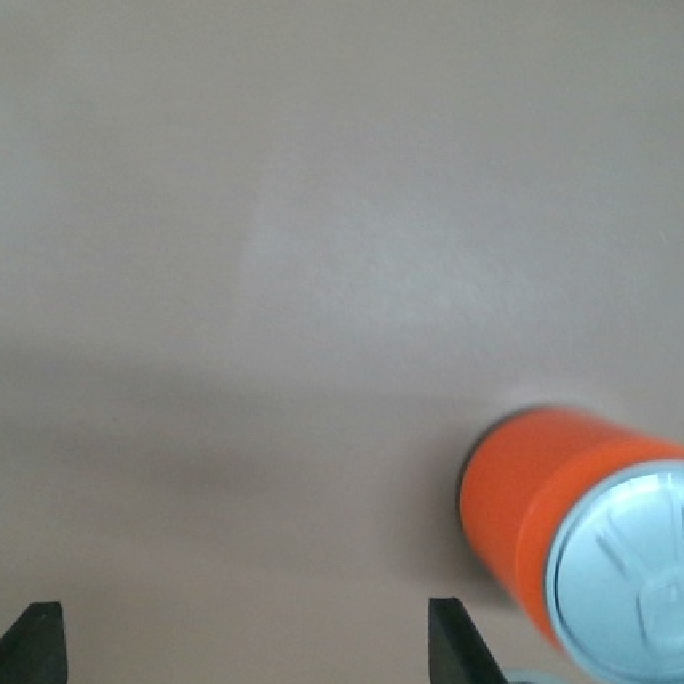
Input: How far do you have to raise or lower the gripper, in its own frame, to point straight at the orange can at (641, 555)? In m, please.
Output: 0.087m down
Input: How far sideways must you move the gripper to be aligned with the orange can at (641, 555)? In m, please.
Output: 0.254m right
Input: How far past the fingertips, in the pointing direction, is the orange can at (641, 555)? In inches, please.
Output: approximately 9.6in
